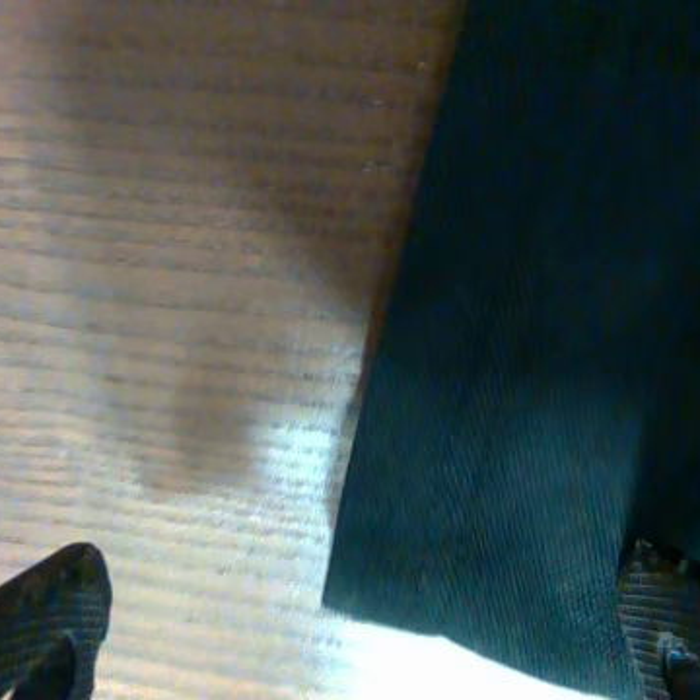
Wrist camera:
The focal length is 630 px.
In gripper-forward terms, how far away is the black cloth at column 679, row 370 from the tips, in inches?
0.3 in
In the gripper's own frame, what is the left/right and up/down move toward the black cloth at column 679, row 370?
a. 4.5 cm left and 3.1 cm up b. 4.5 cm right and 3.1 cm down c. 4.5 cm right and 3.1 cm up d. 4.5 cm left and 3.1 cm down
c
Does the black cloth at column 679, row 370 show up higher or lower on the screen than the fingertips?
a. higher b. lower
a
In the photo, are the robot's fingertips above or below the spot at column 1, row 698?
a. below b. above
b
